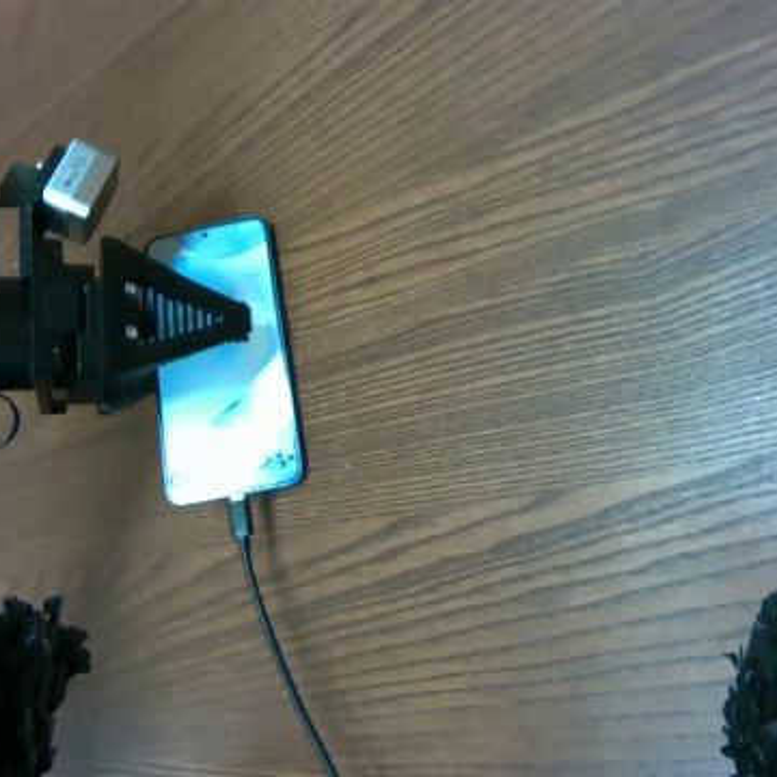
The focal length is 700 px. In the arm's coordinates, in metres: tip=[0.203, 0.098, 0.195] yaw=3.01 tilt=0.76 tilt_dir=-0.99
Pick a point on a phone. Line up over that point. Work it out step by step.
Phone: pixel (229, 402)
Where the gripper would land: (692, 532)
Offset right in the picture ≈ -0.233 m
Offset up in the picture ≈ 0.060 m
Picture right, in the arm's axes = (cos(yaw), sin(yaw)) = (cos(3.01), sin(3.01)) = (-0.991, 0.131)
Picture up, in the arm's axes = (-sin(yaw), cos(yaw)) = (-0.131, -0.991)
Move = offset right * picture right + offset up * picture up = -0.233 * (-0.991, 0.131) + 0.060 * (-0.131, -0.991) = (0.223, -0.090) m
Target = tip + move = (0.203, 0.098) + (0.223, -0.090) = (0.426, 0.008) m
Distance to move = sqrt(0.223^2 + (-0.090)^2) = 0.240 m
Already lined up (within 0.02 m)? 0.240 >= 0.02, so no
